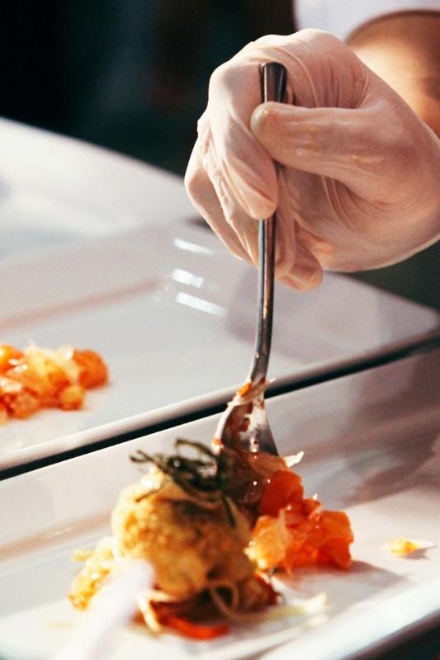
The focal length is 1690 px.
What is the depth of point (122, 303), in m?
0.909
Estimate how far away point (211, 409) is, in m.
0.725
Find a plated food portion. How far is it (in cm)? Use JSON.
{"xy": [213, 538], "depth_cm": 58.5}
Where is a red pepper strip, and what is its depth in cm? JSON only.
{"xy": [194, 628], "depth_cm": 57.1}
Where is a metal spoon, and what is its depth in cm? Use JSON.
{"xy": [250, 395], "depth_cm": 67.1}
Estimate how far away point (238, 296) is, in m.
0.910
